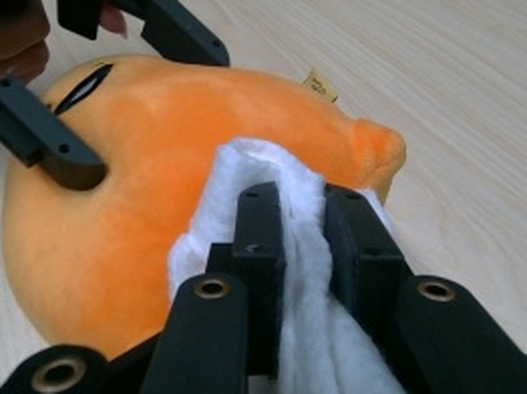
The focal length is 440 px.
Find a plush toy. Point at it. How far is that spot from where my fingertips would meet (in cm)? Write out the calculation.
Where the fingertips would meet: pixel (289, 212), depth: about 11.2 cm
Plush toy: pixel (155, 111), depth: about 13.3 cm
Ahead = object depth - fingertip depth = 13.3 - 11.2 = 2.1 cm
Right of the fingertips: about -3.9 cm
Down from the fingertips: about -2.9 cm
Total distance = sqrt(ahead^2 + right^2 + down^2) = sqrt(2.1^2 + (-3.9)^2 + (-2.9)^2) = 5.3 cm
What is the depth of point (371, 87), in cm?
27.8
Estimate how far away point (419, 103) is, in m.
0.268
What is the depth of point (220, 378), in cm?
5.1
